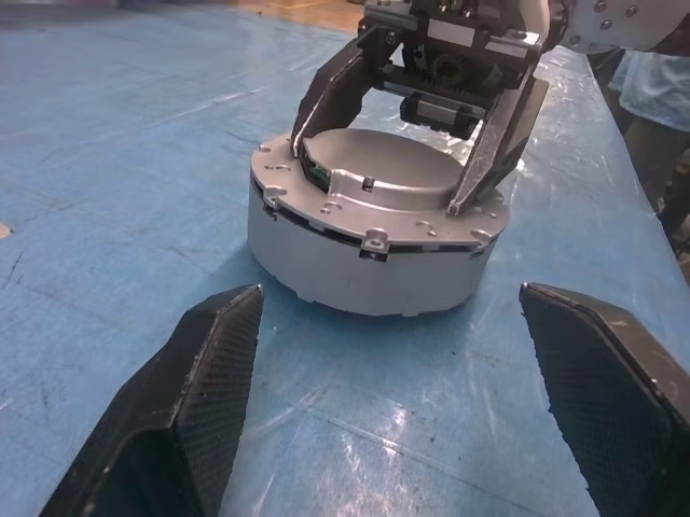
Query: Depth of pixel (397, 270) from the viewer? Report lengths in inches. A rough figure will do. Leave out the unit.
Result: 5
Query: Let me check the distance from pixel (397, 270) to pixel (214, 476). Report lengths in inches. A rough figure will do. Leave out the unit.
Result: 3
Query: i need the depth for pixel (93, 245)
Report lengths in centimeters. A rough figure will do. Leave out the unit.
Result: 17
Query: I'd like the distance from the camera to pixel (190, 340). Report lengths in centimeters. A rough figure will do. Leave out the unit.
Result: 7
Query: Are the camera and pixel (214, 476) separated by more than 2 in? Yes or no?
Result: yes
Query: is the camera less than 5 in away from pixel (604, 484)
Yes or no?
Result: yes
